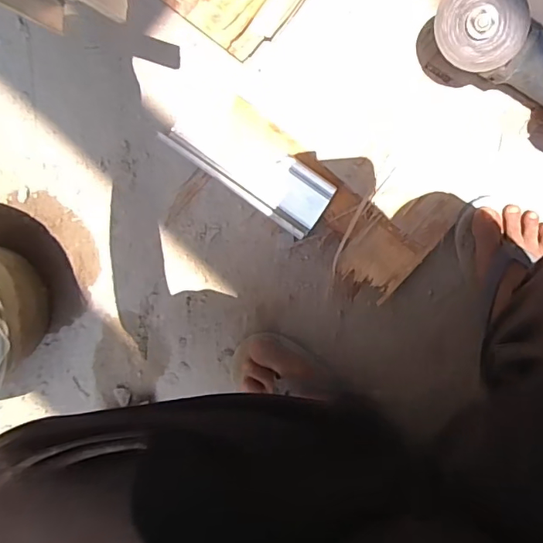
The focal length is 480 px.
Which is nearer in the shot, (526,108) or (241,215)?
(526,108)

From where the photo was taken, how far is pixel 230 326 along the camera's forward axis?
25.23 inches

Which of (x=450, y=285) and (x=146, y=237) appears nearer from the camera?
(x=450, y=285)

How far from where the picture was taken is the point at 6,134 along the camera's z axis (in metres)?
0.676

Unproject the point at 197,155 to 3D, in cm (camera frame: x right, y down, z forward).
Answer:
(-8.7, -14.8, 59.9)

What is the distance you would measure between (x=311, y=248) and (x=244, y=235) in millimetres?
88

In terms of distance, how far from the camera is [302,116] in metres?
0.566

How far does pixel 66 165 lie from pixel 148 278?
183mm

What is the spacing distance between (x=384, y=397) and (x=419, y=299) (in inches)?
4.93

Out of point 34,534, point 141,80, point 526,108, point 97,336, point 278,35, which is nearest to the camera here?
point 34,534

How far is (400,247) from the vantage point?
0.564 m

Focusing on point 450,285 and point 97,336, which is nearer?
point 450,285

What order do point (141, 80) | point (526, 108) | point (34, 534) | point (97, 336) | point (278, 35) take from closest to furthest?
point (34, 534) < point (526, 108) < point (278, 35) < point (141, 80) < point (97, 336)

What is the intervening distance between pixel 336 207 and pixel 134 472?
377mm

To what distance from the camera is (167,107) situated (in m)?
0.615

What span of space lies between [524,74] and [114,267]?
55.2 cm

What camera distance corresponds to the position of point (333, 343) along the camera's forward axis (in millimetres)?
610

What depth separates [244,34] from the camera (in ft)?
1.845

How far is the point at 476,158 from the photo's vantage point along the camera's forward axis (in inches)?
20.64

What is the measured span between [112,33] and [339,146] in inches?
12.63

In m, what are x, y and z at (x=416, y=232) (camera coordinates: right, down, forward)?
(0.175, -0.050, 0.556)

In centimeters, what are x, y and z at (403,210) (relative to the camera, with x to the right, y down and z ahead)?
(15.9, -7.5, 55.5)

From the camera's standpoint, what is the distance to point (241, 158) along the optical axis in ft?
1.932
